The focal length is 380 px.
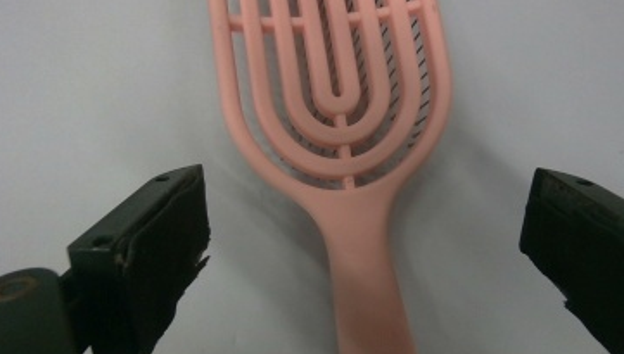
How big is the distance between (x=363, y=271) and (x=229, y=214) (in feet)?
0.18

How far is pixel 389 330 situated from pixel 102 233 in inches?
3.43

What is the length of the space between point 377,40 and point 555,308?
0.408ft

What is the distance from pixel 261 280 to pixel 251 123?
0.197 ft

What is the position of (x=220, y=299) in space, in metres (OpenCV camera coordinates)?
(-0.033, 0.045, 0.139)

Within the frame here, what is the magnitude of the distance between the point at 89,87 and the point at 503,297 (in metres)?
0.18

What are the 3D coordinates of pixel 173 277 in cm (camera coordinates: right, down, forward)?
(-2.8, 2.0, 7.8)

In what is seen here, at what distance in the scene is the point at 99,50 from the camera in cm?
14.8

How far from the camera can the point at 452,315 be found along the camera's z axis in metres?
0.14

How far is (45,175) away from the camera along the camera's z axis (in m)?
0.14

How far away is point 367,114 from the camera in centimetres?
12.0

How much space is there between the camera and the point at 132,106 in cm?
14.6

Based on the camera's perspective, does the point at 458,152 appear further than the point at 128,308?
Yes

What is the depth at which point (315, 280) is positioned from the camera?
0.14m

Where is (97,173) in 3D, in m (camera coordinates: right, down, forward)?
(-0.079, -0.001, 0.142)

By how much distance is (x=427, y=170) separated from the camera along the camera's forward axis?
149mm

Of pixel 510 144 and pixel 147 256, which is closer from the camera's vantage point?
pixel 147 256

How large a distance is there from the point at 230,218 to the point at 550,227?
4.08 inches

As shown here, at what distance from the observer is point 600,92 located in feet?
0.51

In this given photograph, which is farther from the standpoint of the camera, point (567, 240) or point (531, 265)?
point (531, 265)

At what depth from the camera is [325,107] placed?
118 mm
